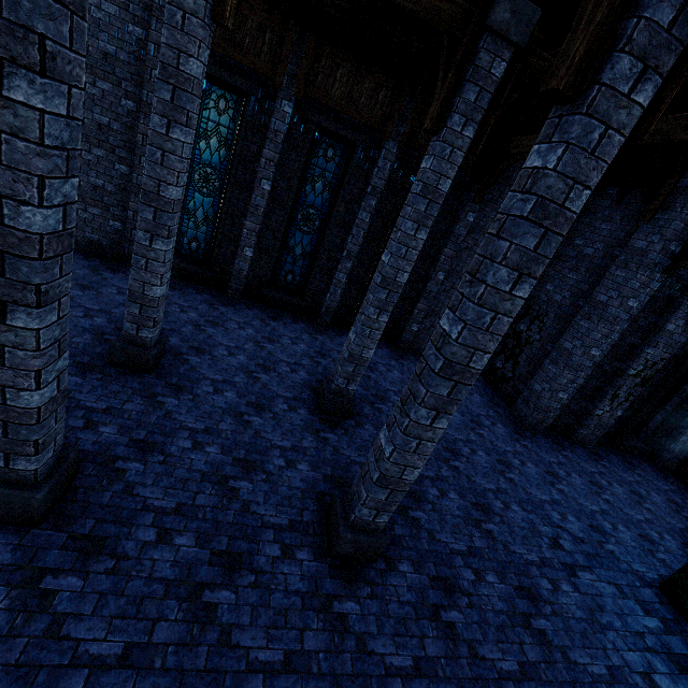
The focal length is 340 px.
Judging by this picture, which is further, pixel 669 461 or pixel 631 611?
pixel 669 461

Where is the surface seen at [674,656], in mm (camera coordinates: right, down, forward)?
(5094, 4812, 5301)

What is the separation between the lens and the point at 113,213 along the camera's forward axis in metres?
9.48

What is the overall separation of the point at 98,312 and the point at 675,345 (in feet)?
48.5

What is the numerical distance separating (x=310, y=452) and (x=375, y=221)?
7347mm

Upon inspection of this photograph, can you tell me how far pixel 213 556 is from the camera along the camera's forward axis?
4.08 m

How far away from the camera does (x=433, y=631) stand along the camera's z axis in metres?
4.26

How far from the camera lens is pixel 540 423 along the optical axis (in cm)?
1036

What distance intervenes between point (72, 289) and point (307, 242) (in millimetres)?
6208

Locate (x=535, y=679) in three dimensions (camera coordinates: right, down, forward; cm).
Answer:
(235, 411, 421)

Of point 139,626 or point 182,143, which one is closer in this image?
point 139,626

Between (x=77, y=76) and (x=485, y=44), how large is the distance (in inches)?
201

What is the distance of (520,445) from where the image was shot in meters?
9.43

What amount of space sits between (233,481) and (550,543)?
19.6 ft

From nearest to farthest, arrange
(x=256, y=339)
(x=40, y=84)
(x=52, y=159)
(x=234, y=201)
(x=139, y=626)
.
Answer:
(x=40, y=84), (x=52, y=159), (x=139, y=626), (x=256, y=339), (x=234, y=201)

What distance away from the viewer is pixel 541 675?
4277mm

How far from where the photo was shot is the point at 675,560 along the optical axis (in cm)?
744

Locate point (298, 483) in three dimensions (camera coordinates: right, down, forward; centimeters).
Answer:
(-73, 222, 549)

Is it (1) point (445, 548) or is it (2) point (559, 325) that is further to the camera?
(2) point (559, 325)

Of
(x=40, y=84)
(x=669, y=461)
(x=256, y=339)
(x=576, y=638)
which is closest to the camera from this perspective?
(x=40, y=84)

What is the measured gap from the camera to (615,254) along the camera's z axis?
9453 millimetres

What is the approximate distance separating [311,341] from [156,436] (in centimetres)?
557

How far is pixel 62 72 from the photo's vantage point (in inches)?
89.0
